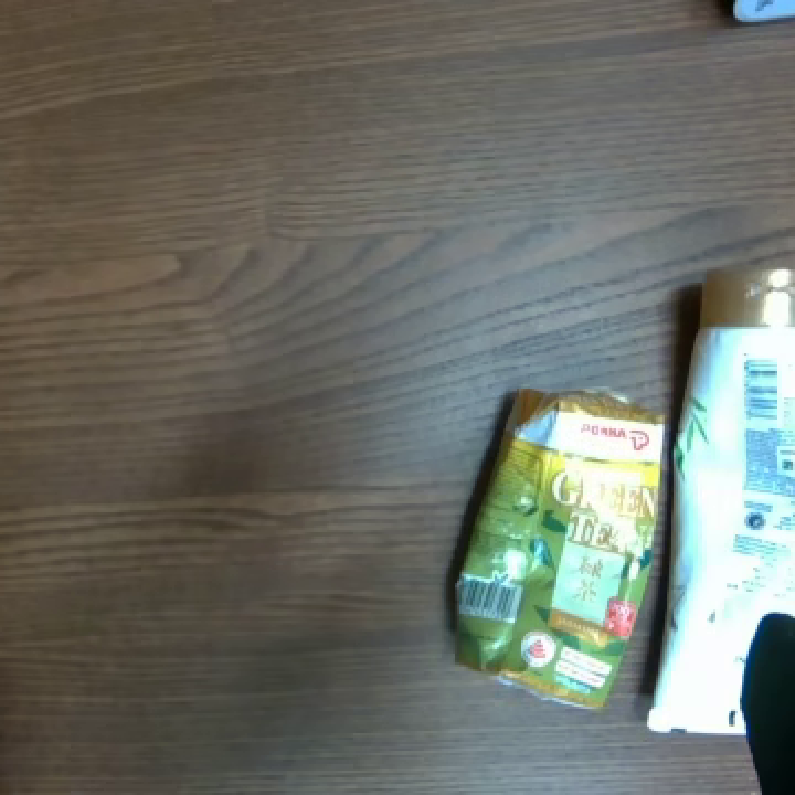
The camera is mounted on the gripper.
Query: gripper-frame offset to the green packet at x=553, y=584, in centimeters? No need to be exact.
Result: right 9, down 14, forward 17
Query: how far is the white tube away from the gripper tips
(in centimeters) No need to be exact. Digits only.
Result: 27
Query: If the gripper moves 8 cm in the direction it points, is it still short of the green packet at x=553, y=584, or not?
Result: yes
